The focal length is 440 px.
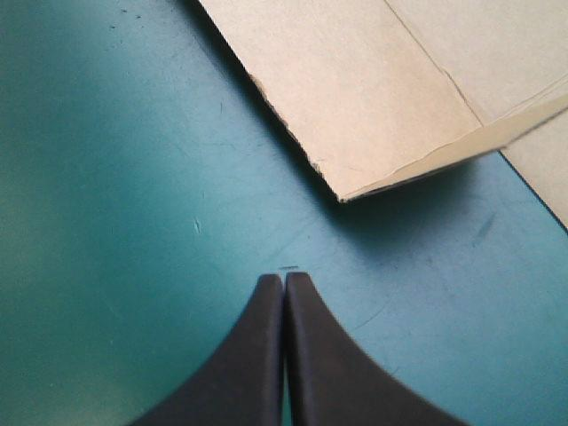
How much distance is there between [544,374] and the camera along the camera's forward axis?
198 mm

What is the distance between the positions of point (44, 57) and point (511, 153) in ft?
0.886

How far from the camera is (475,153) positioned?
222 mm

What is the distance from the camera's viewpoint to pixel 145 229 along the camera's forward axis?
8.93 inches

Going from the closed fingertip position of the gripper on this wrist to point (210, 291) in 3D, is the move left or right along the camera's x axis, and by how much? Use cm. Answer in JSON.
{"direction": "left", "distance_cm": 3.6}

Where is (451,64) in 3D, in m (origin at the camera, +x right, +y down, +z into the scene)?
(0.097, -0.072, 0.252)

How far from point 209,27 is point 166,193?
0.352 feet

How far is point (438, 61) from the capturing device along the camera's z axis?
252mm

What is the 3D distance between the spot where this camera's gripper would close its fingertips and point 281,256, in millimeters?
99

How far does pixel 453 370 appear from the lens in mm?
200

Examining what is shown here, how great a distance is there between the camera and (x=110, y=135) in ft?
0.805

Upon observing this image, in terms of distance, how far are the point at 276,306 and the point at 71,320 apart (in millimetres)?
158

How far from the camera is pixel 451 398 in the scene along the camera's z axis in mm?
196

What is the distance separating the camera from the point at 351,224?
22.3 centimetres

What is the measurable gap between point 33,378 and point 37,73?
0.168 m

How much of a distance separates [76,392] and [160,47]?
0.190 meters

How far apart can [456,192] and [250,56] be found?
0.452ft

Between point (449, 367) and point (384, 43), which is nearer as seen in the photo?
point (449, 367)

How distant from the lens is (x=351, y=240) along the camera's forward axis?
0.221 metres

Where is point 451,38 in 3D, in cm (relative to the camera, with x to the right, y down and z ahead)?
(9.9, -8.9, 25.8)

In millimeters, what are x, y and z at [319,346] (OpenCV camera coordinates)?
(7, 28, 81)

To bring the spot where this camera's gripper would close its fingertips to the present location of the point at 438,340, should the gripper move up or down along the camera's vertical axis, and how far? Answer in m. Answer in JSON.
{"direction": "down", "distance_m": 0.037}

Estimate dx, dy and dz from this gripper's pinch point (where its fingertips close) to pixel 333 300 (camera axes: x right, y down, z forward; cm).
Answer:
(2.4, 2.1, 9.2)

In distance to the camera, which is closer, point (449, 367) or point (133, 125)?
point (449, 367)
